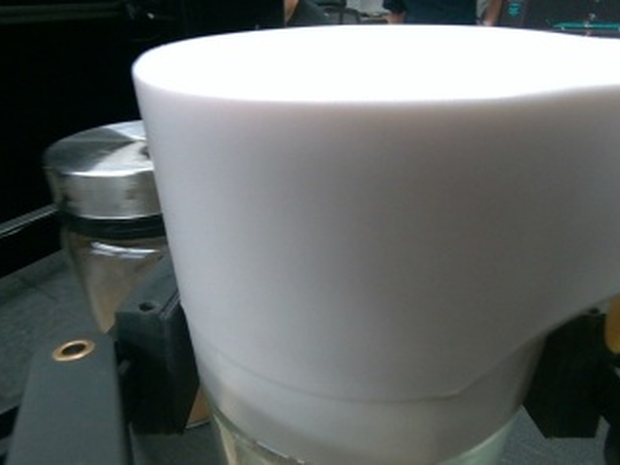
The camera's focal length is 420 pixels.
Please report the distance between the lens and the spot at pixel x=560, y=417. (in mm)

77 mm

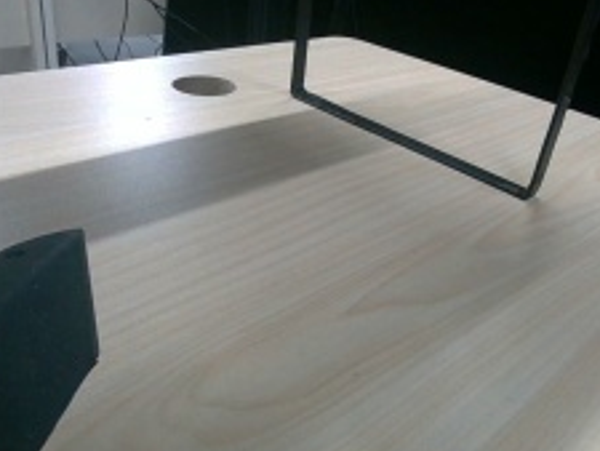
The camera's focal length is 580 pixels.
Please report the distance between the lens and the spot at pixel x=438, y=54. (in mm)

1178 mm

